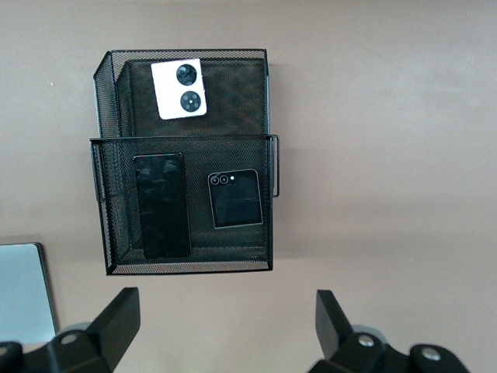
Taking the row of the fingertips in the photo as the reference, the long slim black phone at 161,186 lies above it.
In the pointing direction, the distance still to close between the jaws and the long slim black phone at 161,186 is 27 cm.
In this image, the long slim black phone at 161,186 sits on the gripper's left.
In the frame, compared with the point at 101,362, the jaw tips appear higher.
